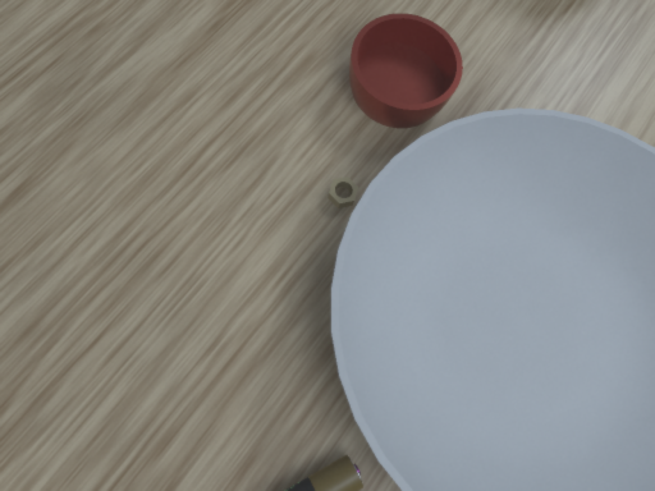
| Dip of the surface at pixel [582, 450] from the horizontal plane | 26 degrees |
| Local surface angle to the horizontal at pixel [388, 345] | 33 degrees |
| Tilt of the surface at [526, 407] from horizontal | 0 degrees |
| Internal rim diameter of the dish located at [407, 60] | 5.0 centimetres |
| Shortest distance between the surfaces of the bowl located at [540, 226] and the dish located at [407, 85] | 2.2 centimetres |
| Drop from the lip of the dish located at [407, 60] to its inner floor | 1.7 centimetres |
